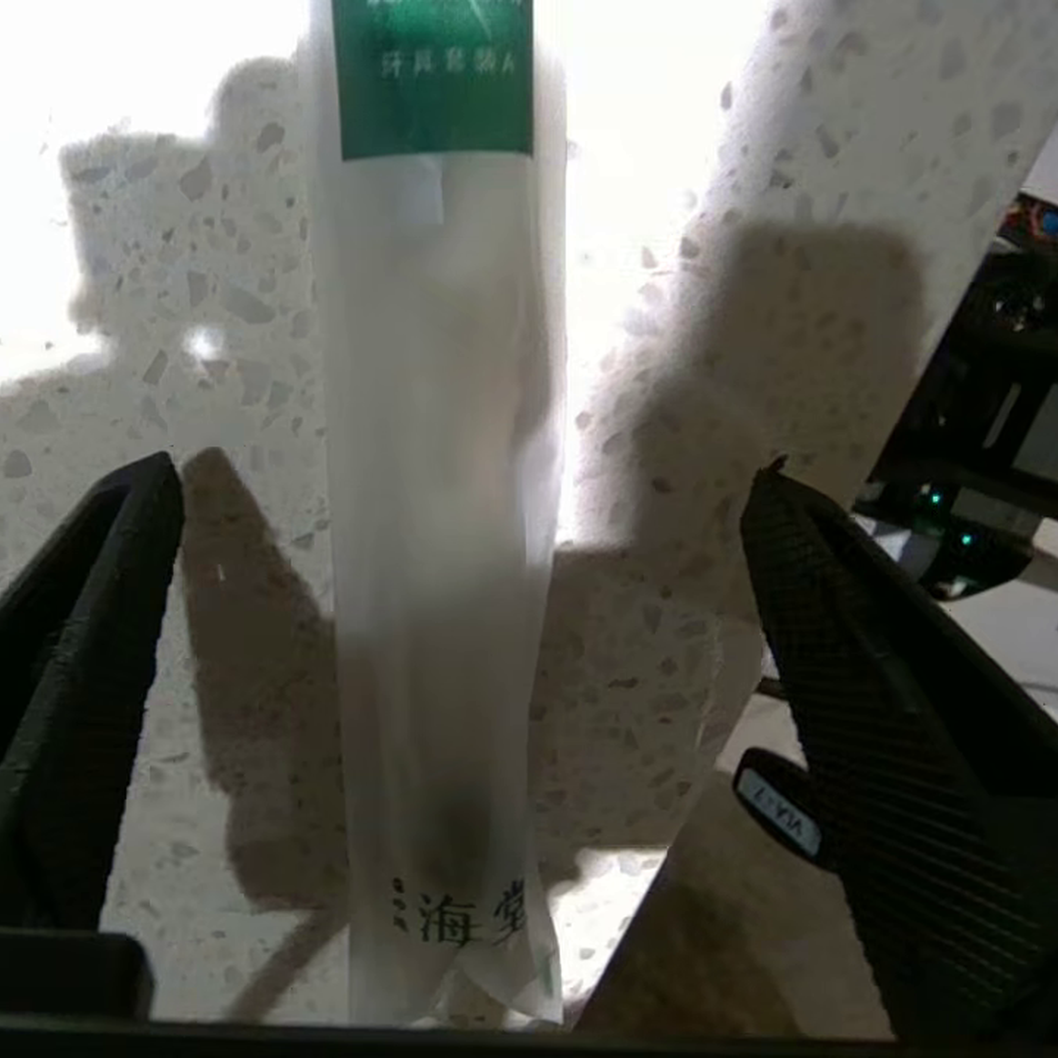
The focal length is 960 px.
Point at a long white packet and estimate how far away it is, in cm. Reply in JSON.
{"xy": [434, 83], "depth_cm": 10.9}
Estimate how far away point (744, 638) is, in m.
0.151
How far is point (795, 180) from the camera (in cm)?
13.1
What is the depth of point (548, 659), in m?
0.150
